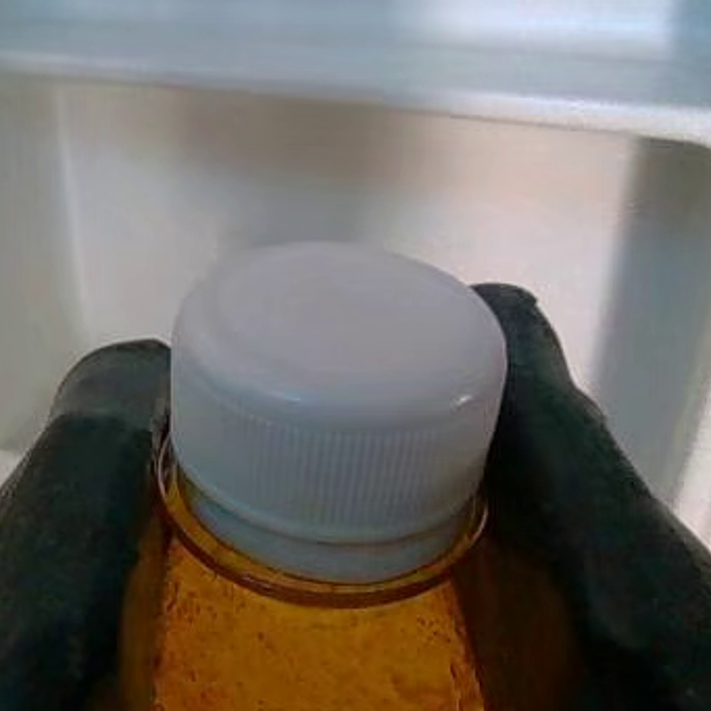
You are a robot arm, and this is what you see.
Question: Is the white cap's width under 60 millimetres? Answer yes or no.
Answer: yes

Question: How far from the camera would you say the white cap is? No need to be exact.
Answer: 63 millimetres

